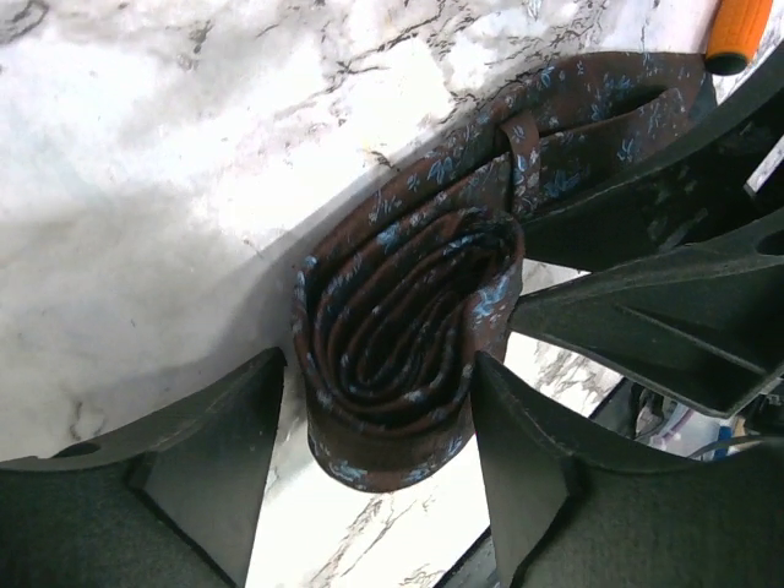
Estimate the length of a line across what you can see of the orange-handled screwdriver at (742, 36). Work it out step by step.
Actual span ≈ 2.7 cm
Endpoints: (714, 27), (759, 42)
Apparent span = sqrt((759 - 714)^2 + (42 - 27)^2) = 47 px
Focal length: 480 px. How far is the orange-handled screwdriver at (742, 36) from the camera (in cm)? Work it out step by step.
Depth = focal length * actual span / apparent span = 480 * 2.7 / 47 = 27.6 cm
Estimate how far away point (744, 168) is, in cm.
17.2
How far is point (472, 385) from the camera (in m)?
0.14
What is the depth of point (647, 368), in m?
0.17
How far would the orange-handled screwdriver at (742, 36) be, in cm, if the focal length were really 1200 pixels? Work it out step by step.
Depth = focal length * actual span / apparent span = 1200 * 2.7 / 47 = 68.9 cm
